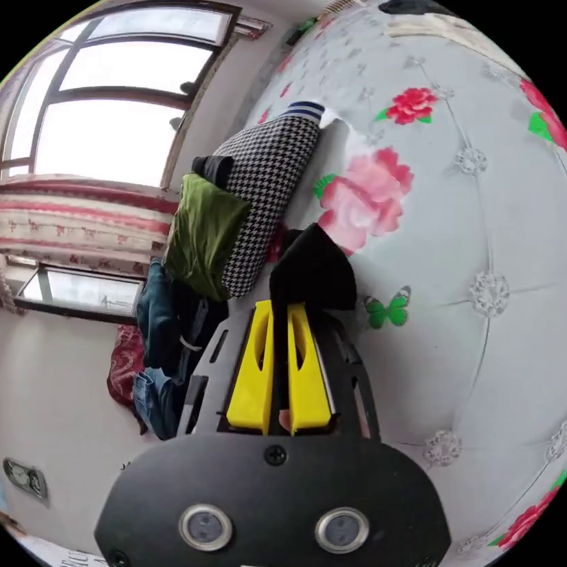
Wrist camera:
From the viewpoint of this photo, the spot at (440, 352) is fourteen centimetres away.
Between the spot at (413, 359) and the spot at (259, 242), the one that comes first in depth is the spot at (413, 359).
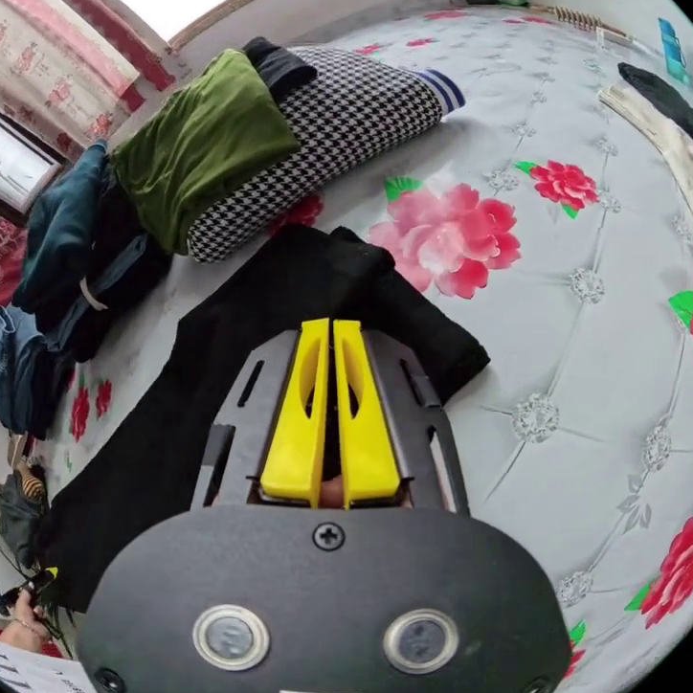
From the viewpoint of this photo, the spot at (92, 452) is forty-one centimetres away.
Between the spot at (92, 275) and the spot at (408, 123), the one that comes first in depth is the spot at (408, 123).
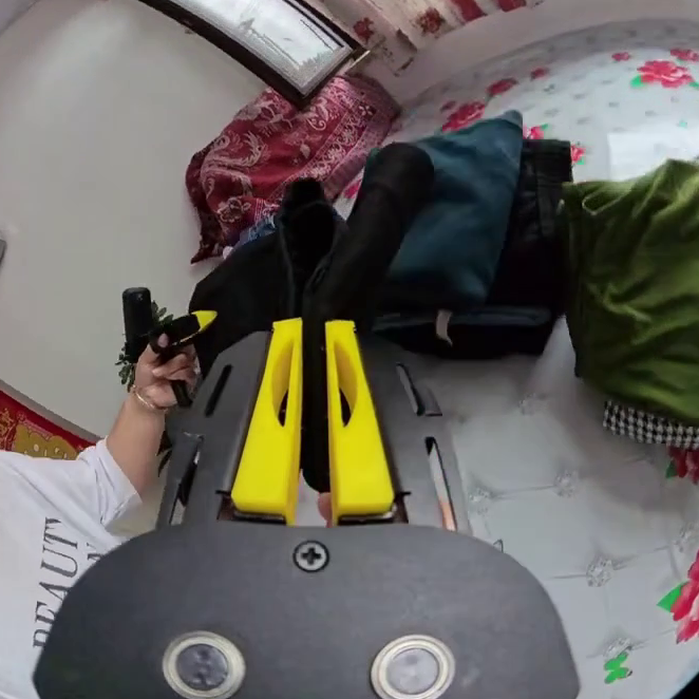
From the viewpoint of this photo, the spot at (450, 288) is forty centimetres away.
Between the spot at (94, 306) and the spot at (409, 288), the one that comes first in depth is the spot at (409, 288).
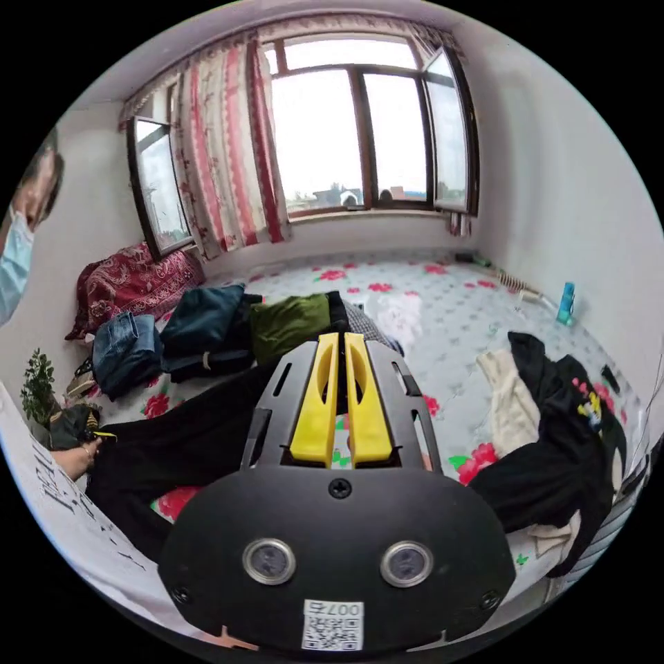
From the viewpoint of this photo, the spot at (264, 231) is one hundred fifty-eight centimetres away.
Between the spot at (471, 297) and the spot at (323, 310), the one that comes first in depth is the spot at (323, 310).
